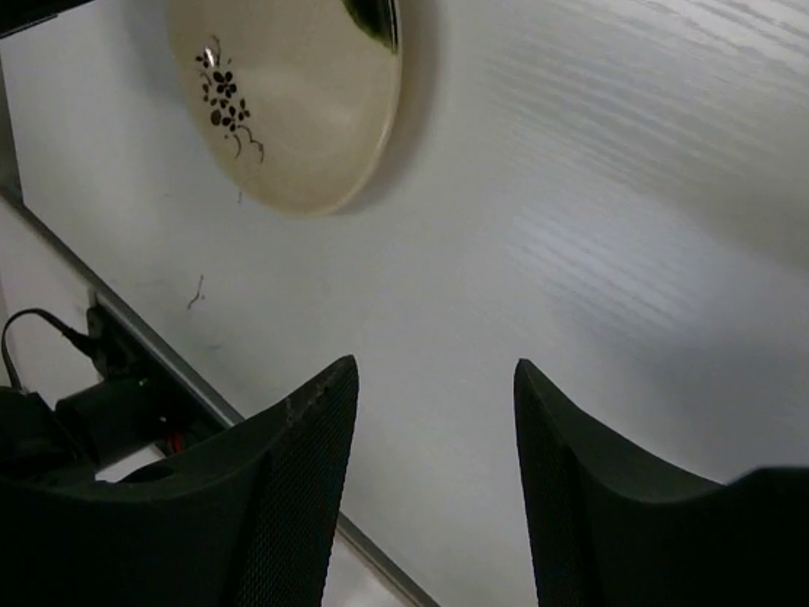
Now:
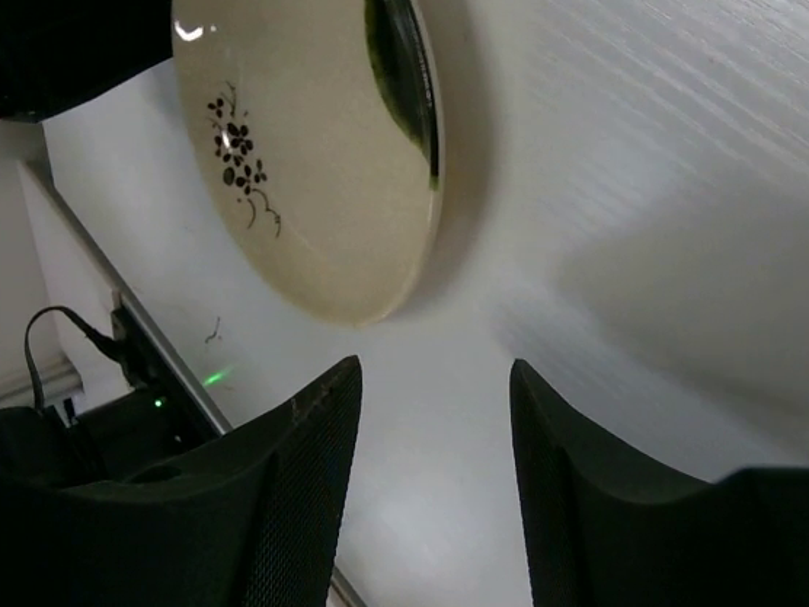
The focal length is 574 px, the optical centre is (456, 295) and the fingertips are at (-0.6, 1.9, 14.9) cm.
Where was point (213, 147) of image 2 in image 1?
[201, 94]
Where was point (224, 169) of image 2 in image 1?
[212, 112]
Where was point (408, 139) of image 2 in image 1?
[370, 38]
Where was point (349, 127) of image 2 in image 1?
[320, 46]
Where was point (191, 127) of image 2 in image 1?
[180, 79]
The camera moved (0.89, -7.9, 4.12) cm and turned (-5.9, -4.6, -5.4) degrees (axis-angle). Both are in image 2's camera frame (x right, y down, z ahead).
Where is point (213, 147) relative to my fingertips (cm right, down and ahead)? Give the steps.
Match in image 1: (201, 94)
Lens distortion: small
With the camera's turn undone = (201, 94) rotated by (5.9, 4.6, 5.4) degrees = (267, 11)
Shift in y = 11 - 147 = -136 px
Pixels from centre = 11 - 295 = -284 px
Depth = (focal length * move down - pixels from centre * move ahead) / shift = (574 * (-7.9) - (-284) * 4.12) / (-136) = (-4534.6 - (-1170.08)) / (-136) = -3364.52 / (-136) = 24.7 cm
Right of the camera = (x - centre x) * depth / focal length = (213 - 456) * 24.7 / 574 = -10.5 cm
Down from the camera = (y - centre y) * depth / focal length = (147 - 295) * 24.7 / 574 = -6.4 cm
From the fingertips = (right, down, depth) - fingertips = (-10.5, -6.4, 24.7) - (-0.6, 1.9, 14.9) = (-9.9, -8.3, 9.8) cm
Would the fingertips close on that exact spot? no
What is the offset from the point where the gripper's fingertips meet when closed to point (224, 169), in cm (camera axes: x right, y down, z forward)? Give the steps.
Match in image 1: (212, 112)
Lens distortion: small
With the camera's turn undone = (212, 112) rotated by (5.9, 4.6, 5.4) degrees = (277, 30)
Shift in y = 30 - 169 = -139 px
Pixels from centre = 30 - 295 = -265 px
Depth = (focal length * move down - pixels from centre * move ahead) / shift = (574 * (-7.9) - (-265) * 4.12) / (-139) = (-4534.6 - (-1091.8)) / (-139) = -3442.8 / (-139) = 24.8 cm
Right of the camera = (x - centre x) * depth / focal length = (224 - 456) * 24.8 / 574 = -10.0 cm
Down from the camera = (y - centre y) * depth / focal length = (169 - 295) * 24.8 / 574 = -5.4 cm
From the fingertips = (right, down, depth) - fingertips = (-10.0, -5.4, 24.8) - (-0.6, 1.9, 14.9) = (-9.4, -7.3, 9.9) cm
Would the fingertips close on that exact spot? no
